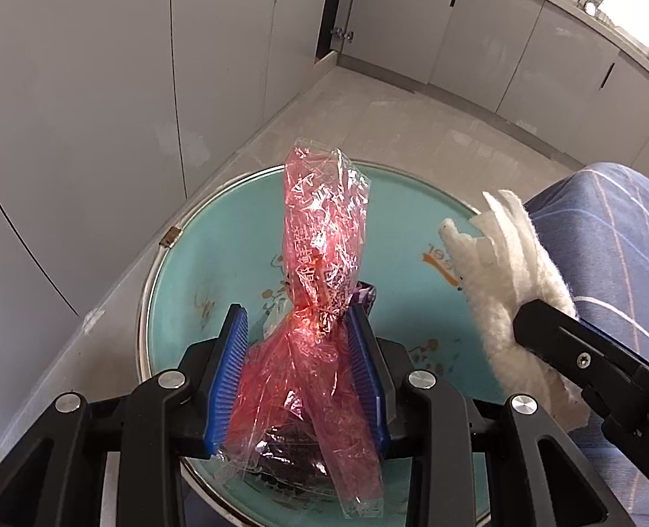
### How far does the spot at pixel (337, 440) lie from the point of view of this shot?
About 9.3 centimeters

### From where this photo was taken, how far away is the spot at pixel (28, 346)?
About 45.9 centimeters

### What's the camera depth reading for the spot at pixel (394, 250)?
About 27.0 centimeters

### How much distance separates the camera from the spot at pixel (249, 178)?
About 19.7 centimeters

